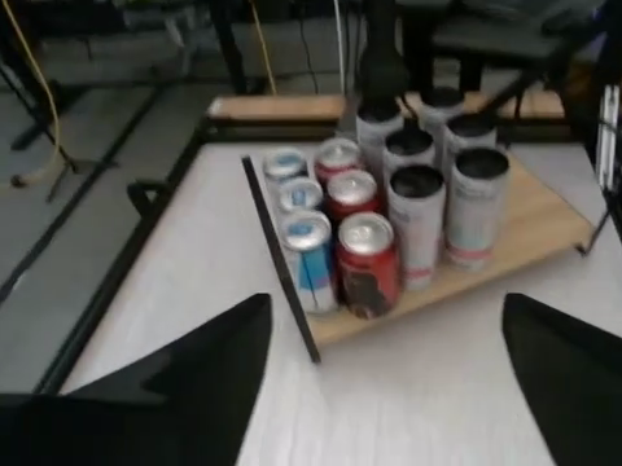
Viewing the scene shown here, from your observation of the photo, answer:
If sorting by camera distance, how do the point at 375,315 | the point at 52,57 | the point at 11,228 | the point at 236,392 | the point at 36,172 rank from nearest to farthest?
the point at 236,392 < the point at 375,315 < the point at 11,228 < the point at 36,172 < the point at 52,57

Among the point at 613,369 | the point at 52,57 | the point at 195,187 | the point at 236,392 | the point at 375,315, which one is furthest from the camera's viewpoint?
the point at 52,57

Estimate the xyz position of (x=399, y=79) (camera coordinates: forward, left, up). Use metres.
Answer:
(0.664, -0.143, 0.246)

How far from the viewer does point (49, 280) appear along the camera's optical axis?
6.125ft

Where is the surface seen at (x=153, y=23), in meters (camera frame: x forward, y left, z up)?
(2.876, 1.039, 1.391)

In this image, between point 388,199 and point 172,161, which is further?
point 172,161

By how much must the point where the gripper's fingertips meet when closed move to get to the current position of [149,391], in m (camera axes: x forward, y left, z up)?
(-0.048, 0.042, -0.002)

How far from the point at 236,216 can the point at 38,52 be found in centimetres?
382.1

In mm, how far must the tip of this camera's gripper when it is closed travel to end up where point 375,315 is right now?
372

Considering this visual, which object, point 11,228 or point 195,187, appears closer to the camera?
point 195,187

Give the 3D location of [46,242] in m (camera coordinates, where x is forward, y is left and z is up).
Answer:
(2.010, 1.206, -0.045)

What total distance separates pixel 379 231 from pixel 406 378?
7.39 inches

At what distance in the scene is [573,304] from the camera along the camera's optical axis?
50.4cm

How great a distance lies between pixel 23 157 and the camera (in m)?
2.601

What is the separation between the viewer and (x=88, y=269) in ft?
6.135

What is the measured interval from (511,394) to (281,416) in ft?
0.848

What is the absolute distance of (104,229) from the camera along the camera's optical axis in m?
2.031

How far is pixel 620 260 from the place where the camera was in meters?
0.533

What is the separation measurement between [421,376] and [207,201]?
46.5 centimetres

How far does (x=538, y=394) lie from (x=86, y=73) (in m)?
3.816

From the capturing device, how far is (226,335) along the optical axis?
80mm

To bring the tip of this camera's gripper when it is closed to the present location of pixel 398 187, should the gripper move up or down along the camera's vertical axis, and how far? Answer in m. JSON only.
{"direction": "up", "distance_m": 0.065}

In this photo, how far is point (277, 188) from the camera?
476 mm

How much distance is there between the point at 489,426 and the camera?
429 millimetres

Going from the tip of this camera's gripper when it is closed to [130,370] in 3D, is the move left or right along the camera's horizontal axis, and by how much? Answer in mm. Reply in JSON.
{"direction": "left", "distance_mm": 47}

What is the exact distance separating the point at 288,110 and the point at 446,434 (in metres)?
0.695

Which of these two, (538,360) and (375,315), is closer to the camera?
(538,360)
